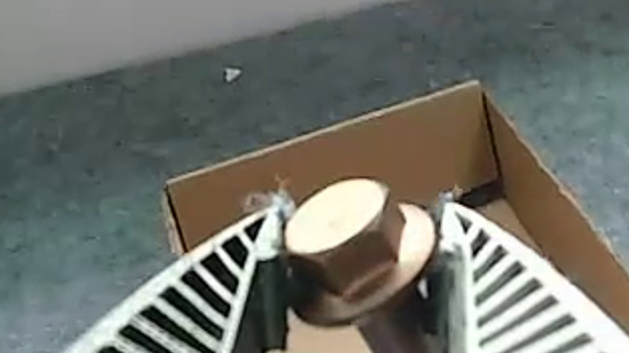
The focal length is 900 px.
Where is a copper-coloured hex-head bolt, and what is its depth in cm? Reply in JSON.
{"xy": [361, 247], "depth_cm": 11.7}
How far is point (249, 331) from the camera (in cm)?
10.8
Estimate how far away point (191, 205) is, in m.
0.385
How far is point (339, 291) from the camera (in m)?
0.117
